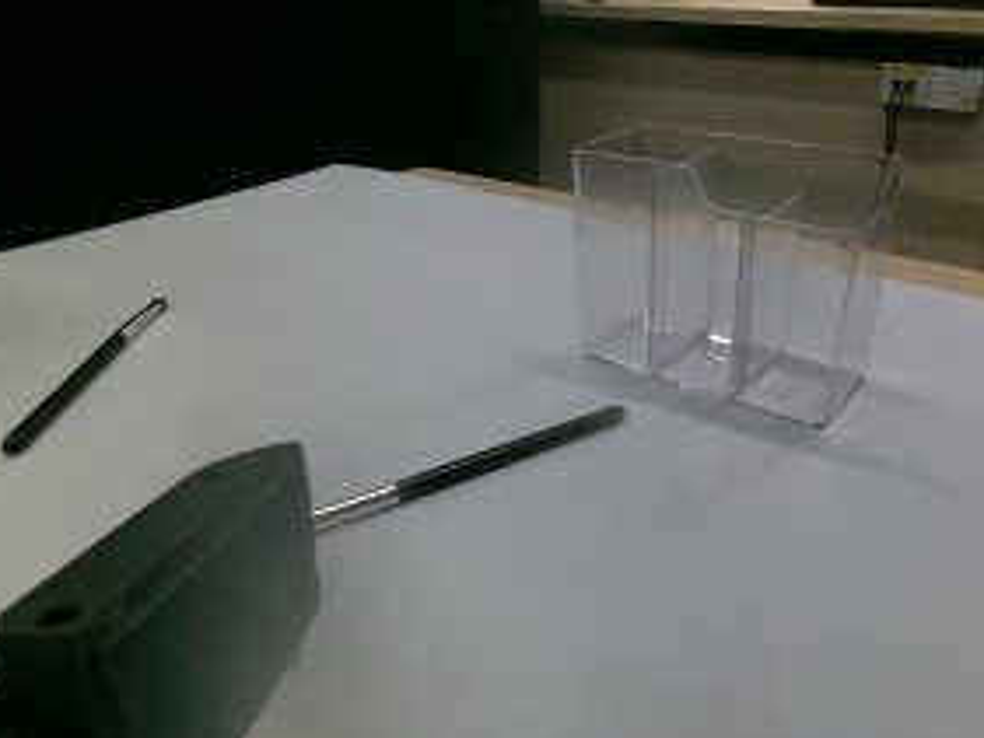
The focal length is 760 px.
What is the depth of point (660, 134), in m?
0.357
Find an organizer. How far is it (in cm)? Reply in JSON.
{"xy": [730, 222], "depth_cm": 29.7}
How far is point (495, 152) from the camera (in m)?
1.402
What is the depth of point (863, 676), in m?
0.210
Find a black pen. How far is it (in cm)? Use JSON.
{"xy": [99, 358], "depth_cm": 37.1}
